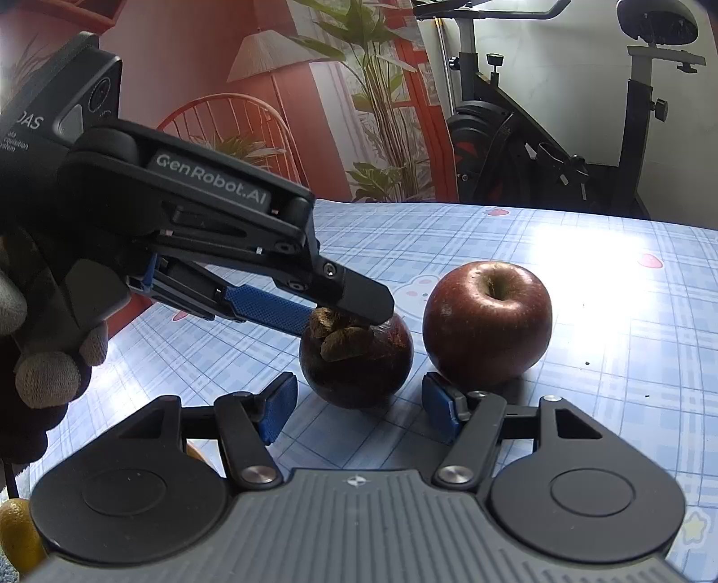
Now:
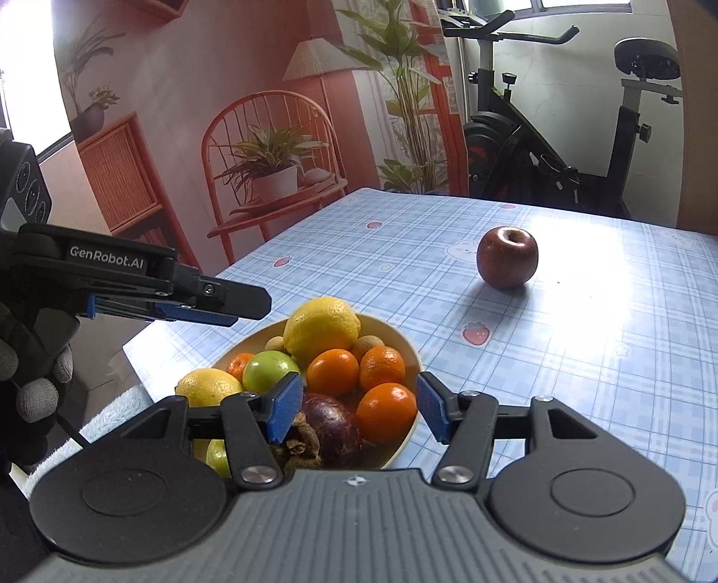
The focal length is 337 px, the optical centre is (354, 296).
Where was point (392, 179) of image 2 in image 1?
[365, 185]
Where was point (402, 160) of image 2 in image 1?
[375, 162]
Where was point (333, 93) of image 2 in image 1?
[287, 91]
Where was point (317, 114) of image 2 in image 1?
[270, 117]
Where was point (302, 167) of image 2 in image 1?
hidden
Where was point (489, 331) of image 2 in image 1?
hidden
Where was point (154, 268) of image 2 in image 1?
moved
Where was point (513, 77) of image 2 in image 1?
[499, 58]
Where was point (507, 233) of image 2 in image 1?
[485, 279]
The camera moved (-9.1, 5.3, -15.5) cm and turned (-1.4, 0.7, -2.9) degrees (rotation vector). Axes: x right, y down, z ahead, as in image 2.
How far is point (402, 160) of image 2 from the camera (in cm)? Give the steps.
Same point in image 1: (375, 162)
Lens distortion: too large to triangulate
Depth ~ 107.2 cm
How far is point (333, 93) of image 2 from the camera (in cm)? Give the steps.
Same point in image 1: (287, 91)
Lens distortion: too large to triangulate
Depth ~ 88.4 cm
